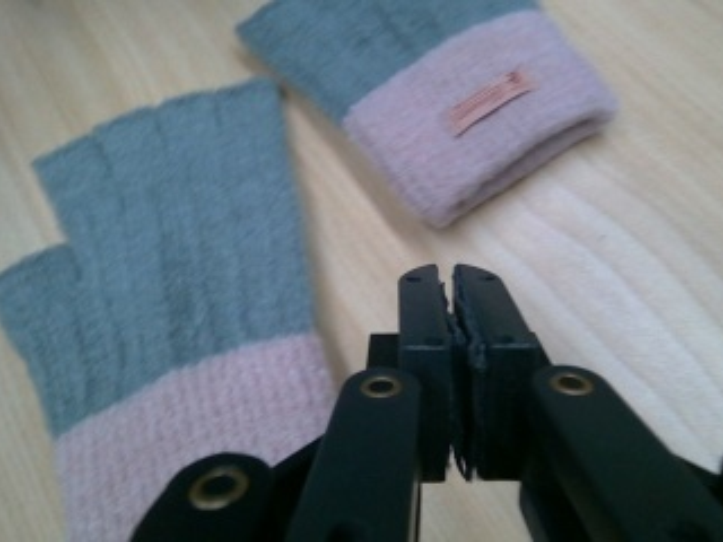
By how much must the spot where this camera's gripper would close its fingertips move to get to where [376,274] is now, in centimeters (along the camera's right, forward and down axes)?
(-1.3, 5.2, -0.5)

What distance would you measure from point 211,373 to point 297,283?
36mm

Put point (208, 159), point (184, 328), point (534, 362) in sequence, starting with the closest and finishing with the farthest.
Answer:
point (534, 362) < point (184, 328) < point (208, 159)

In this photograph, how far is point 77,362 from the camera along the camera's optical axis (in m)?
0.159

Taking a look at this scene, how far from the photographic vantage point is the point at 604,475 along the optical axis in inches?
1.98

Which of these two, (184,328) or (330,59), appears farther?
(330,59)

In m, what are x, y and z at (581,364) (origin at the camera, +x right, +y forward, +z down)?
(0.067, 0.144, 0.029)

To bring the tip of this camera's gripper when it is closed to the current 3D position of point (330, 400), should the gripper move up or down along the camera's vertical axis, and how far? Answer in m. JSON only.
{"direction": "down", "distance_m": 0.031}

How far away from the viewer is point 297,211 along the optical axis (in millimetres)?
166

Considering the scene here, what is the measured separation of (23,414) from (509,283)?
162 millimetres

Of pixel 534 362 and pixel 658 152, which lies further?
pixel 658 152

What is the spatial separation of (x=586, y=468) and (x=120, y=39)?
23.5 centimetres

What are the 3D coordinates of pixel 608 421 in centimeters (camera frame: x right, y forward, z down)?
(3.1, 5.9, 1.9)

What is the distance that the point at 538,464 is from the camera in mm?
68

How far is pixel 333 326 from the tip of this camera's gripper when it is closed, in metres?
0.057

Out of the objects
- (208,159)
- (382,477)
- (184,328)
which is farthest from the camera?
(208,159)

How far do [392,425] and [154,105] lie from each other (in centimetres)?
18.2

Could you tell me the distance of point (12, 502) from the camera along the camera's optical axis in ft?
0.520

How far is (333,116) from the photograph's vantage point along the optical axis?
0.170 meters

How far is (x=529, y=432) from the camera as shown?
2.82 inches

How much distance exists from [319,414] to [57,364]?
85mm

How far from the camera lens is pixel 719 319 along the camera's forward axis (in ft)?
0.463

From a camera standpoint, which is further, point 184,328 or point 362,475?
point 184,328

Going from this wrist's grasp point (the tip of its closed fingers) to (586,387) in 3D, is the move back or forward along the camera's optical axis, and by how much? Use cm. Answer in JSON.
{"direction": "back", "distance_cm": 4.5}

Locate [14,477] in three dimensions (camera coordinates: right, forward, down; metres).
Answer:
(-0.107, 0.161, 0.064)

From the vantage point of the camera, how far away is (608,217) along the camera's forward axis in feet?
0.512

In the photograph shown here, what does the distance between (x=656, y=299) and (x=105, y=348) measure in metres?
0.172
